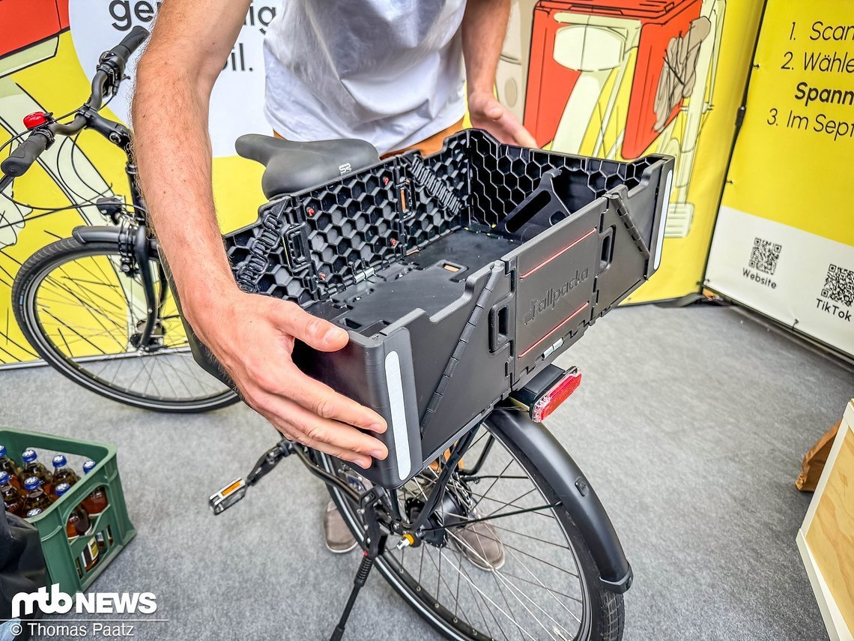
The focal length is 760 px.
(1) Actual length of the bicycle front wheel at pixel <111, 329>, please.
Solution: about 2.4 ft
(2) Actual length of the bicycle tire at pixel <75, 369>, please.
Solution: about 2.0 ft
(3) Report the point-to-point distance between the bicycle tire at pixel <75, 369> and the beer bottle at pixel <74, 517>.
Solution: about 1.8 ft
(4) Compare the depth of the beer bottle at pixel <74, 517> and the bicycle front wheel at pixel <111, 329>. Which is farther?
Solution: the bicycle front wheel
